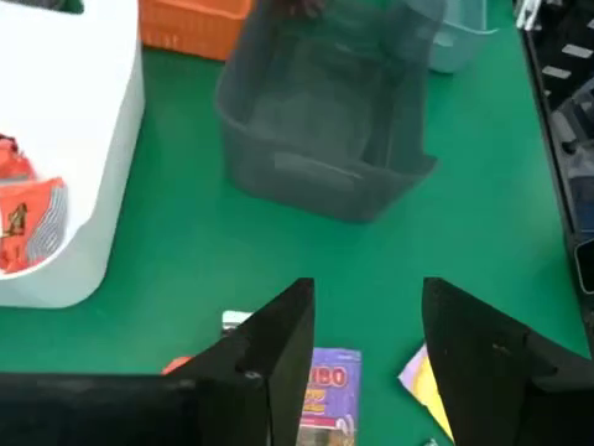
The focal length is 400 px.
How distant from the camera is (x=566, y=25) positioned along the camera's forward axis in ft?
1.789

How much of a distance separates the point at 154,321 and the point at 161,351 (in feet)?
0.061

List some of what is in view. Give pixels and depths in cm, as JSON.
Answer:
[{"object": "purple sweet", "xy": [327, 387], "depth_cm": 23.6}]

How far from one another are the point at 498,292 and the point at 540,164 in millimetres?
151

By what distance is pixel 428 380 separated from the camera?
25.1cm

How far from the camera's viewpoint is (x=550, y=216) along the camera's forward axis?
0.344 meters

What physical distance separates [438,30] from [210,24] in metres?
0.180

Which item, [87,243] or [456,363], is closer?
[456,363]

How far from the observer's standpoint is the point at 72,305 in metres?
0.243

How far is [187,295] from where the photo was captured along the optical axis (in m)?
0.258

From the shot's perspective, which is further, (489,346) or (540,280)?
(540,280)

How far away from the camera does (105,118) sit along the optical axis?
299 millimetres

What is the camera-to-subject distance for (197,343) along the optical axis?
246 millimetres

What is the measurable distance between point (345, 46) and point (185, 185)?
0.210 m

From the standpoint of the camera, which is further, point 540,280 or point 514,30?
point 514,30

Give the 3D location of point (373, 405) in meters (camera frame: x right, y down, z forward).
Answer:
(0.048, 0.115, 0.248)

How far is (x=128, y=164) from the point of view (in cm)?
27.8

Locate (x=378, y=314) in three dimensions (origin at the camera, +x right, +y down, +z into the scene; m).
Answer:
(0.056, 0.063, 0.275)
